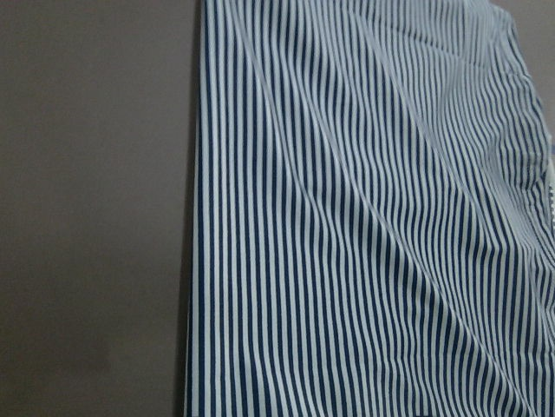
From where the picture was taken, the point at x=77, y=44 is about 241 millimetres away.
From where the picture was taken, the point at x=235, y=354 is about 245 millimetres away.
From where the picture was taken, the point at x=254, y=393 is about 243 millimetres away.
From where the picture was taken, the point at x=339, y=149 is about 318 millimetres away.
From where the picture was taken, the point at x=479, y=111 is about 417 millimetres away.
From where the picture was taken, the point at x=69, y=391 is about 201 millimetres away.
